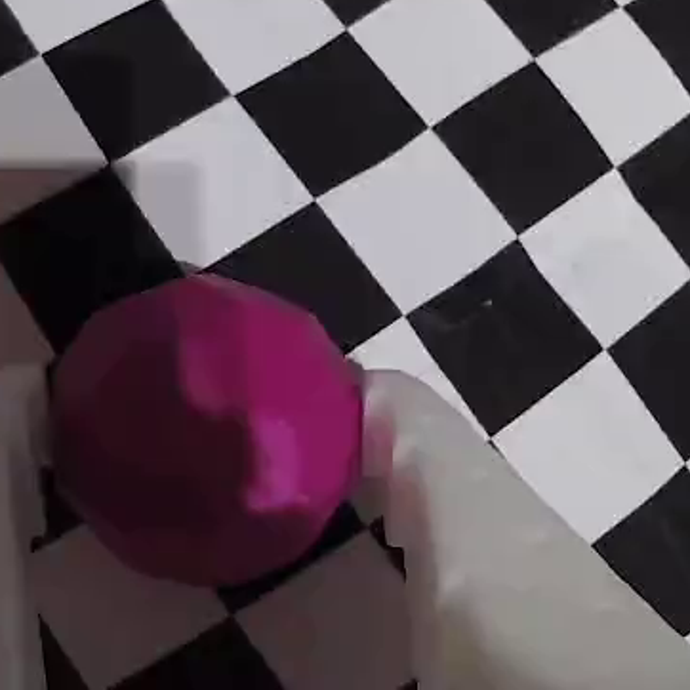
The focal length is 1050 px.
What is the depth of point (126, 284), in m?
0.137
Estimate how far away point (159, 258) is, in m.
0.139
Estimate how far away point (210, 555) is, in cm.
11.1
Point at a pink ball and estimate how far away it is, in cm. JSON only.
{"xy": [206, 422], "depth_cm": 10.9}
